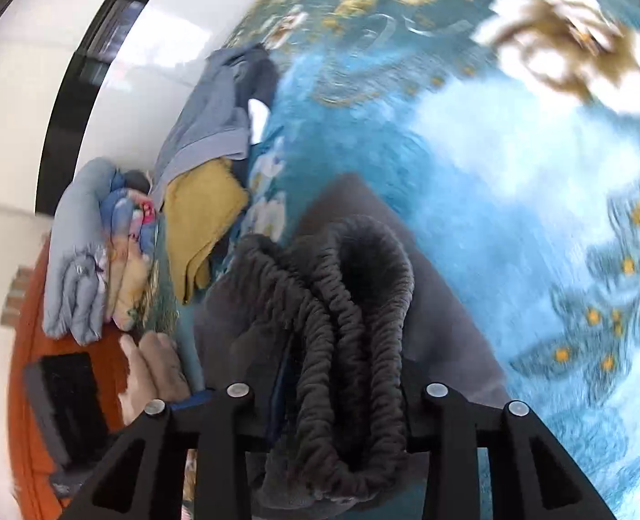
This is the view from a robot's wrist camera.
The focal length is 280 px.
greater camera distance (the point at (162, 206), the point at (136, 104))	the point at (136, 104)
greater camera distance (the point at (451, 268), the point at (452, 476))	the point at (451, 268)
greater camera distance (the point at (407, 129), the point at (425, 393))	the point at (407, 129)
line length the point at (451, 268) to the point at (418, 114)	11.8 centimeters
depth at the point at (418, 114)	18.0 centimeters
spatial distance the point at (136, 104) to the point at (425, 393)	152.6 centimeters
